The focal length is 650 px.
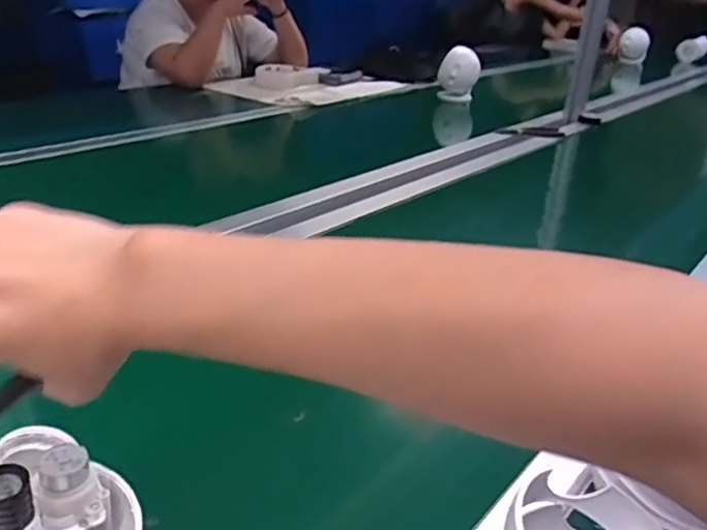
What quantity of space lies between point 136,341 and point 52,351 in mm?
34

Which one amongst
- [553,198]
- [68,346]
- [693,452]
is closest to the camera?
[693,452]

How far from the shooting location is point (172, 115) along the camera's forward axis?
167.9 cm

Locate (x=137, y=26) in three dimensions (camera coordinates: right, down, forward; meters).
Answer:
(-0.592, -0.653, 1.765)

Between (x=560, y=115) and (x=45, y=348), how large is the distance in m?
1.583

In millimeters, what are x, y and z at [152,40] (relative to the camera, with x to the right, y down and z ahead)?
(-544, -607, 1747)

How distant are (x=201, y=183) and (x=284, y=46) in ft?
1.591

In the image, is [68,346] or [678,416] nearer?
[678,416]

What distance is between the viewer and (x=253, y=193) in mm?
1831

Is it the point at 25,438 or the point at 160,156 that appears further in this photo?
the point at 160,156

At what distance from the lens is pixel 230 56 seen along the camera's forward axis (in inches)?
74.80

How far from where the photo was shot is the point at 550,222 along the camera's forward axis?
186.9cm

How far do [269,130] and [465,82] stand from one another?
22.28 inches

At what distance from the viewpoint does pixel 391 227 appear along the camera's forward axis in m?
1.846

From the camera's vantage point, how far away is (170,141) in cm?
200.0

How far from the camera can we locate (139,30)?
5.793ft

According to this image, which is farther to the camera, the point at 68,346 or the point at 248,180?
the point at 248,180

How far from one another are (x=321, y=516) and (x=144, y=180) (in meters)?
1.826

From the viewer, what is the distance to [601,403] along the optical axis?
186mm

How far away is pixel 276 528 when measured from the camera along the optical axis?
0.478 m

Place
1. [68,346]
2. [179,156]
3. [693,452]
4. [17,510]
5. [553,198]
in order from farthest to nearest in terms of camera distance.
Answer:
[179,156]
[553,198]
[17,510]
[68,346]
[693,452]

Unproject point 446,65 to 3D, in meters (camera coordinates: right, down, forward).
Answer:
(0.256, -0.548, 1.774)

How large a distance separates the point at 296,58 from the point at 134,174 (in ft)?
2.171
